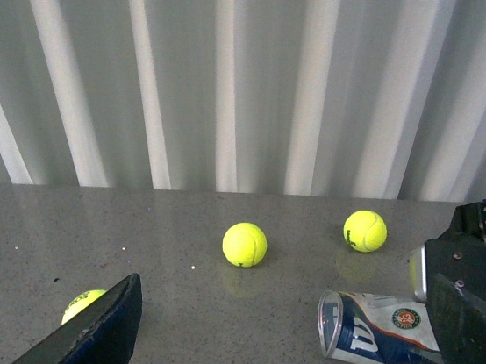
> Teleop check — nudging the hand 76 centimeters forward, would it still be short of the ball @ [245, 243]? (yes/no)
no
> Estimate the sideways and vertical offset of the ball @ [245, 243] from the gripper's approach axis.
left by 1.5 centimeters, down by 22.1 centimeters
